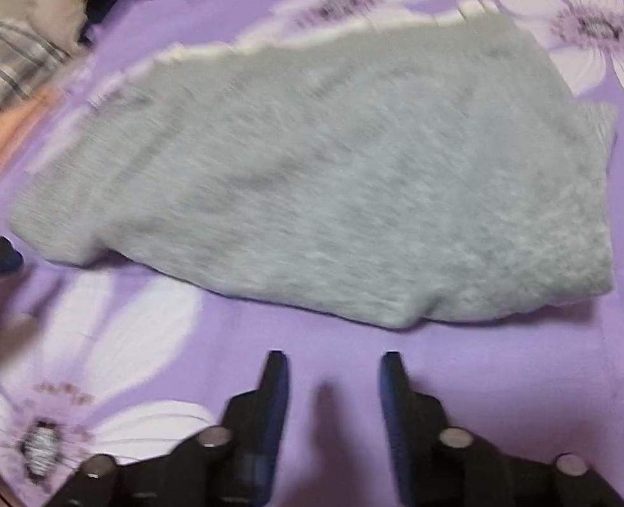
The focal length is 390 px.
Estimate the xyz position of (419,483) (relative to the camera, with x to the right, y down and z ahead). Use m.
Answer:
(0.021, 0.045, 0.065)

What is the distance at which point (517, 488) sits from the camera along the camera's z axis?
6.0cm

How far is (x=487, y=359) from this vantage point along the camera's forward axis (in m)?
0.127

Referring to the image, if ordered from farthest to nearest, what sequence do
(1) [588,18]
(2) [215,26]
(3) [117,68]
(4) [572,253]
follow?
(3) [117,68]
(2) [215,26]
(1) [588,18]
(4) [572,253]

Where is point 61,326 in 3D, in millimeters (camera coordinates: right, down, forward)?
(-164, 45, 212)

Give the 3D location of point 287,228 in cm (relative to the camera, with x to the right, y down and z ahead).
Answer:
(-1.2, -1.2, 18.6)

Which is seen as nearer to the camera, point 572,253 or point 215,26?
point 572,253

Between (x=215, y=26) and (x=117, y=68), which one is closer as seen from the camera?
(x=215, y=26)

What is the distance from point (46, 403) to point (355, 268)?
0.196m

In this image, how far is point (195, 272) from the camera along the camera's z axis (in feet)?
0.623

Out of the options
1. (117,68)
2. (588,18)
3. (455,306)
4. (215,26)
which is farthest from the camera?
(117,68)

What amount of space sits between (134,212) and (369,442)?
0.638ft

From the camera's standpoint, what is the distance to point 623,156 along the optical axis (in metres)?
0.154

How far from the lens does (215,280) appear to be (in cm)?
18.4

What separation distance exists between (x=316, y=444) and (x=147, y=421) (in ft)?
0.269

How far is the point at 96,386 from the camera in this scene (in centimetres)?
17.5

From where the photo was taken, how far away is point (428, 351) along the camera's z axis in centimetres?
13.6

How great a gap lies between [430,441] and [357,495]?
5.8cm

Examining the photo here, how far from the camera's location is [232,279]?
0.592 ft

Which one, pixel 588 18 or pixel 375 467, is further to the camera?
pixel 588 18

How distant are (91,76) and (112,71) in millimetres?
67

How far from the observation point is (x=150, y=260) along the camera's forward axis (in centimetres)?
20.3

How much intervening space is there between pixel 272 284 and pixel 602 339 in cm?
13.9
